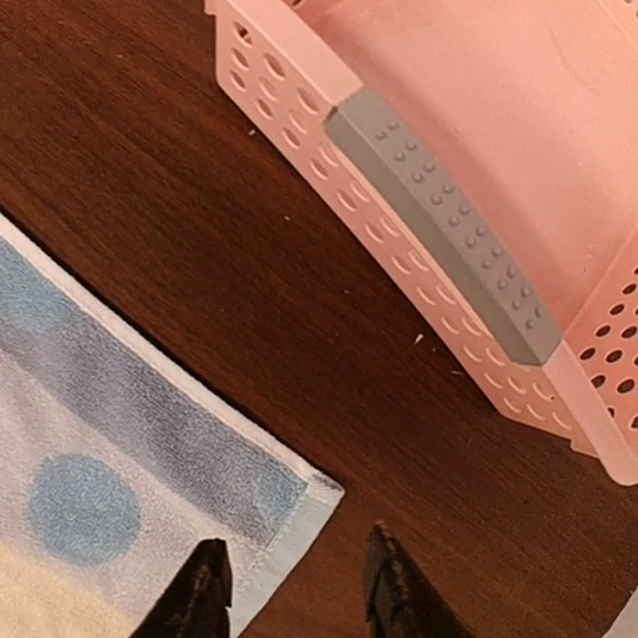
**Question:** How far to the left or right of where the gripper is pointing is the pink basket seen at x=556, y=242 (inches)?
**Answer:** Right 5.0 inches

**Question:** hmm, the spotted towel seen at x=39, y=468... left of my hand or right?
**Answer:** Left

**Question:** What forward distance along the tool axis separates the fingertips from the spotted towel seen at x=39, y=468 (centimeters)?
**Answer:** About 5.4 centimeters

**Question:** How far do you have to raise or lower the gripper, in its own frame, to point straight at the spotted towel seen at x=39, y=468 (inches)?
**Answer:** Down 1.2 inches

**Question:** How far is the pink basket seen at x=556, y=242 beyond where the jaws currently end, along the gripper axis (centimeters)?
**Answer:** About 13.7 centimeters

